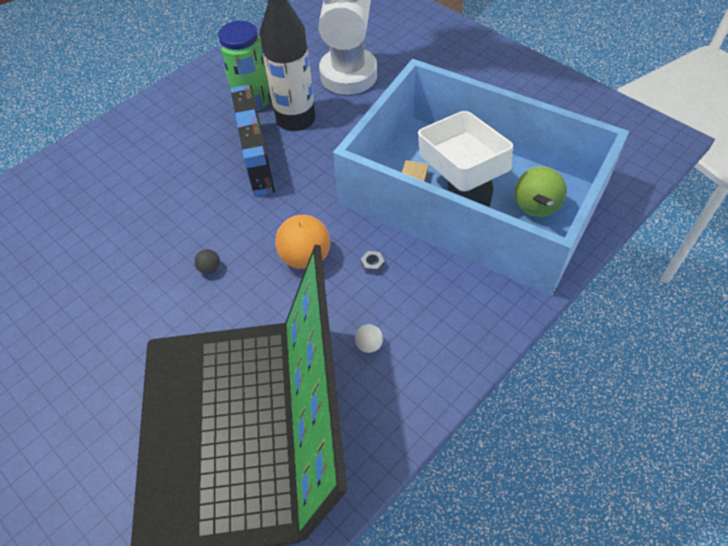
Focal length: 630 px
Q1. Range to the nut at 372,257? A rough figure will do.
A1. 39 inches

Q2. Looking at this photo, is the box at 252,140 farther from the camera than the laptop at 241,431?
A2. Yep

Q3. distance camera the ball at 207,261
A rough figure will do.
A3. 38 inches

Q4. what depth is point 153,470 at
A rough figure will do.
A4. 32 inches

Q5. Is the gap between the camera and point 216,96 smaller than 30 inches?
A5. Nope

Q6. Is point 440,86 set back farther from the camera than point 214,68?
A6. Nope

